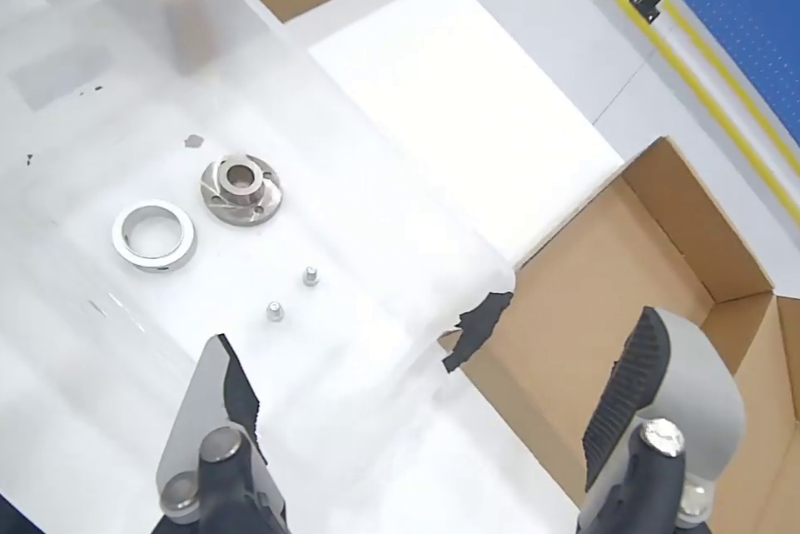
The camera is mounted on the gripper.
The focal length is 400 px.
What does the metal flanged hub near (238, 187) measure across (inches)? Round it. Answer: 2 inches
